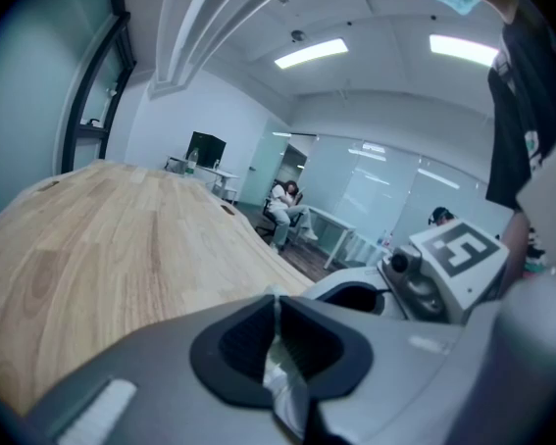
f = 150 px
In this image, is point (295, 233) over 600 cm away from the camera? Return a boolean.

false

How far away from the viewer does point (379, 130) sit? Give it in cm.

Around 240.0 cm.

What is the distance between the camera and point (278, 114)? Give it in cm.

351.4 cm from the camera.

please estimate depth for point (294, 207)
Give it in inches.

The depth is 100.5 in.

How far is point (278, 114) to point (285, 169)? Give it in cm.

Estimated: 157.0 cm.

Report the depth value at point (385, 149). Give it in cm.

Somewhere near 234.2 cm.

